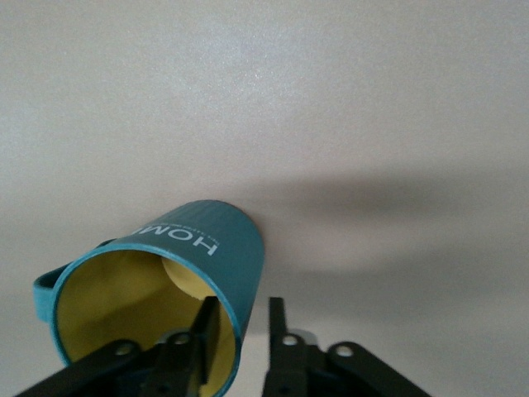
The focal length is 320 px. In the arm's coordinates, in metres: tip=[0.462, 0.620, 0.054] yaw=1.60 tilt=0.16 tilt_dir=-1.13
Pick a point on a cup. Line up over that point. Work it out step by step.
Cup: at (140, 285)
Going straight down, the gripper lands at: (245, 316)
Offset right in the image ≈ -0.071 m
Offset up in the image ≈ 0.001 m
Image right, in the arm's axes = (cos(yaw), sin(yaw)) = (cos(1.60), sin(1.60)) = (-0.029, 1.000)
Image up, in the arm's axes = (-sin(yaw), cos(yaw)) = (-1.000, -0.029)
Move = offset right * image right + offset up * image up = -0.071 * (-0.029, 1.000) + 0.001 * (-1.000, -0.029) = (0.001, -0.071) m
Target = tip + move = (0.462, 0.620) + (0.001, -0.071) = (0.463, 0.549) m
Length of the move = sqrt(0.001^2 + (-0.071)^2) = 0.071 m
Lined up to begin with (within 0.02 m)? 0.071 >= 0.02, so no
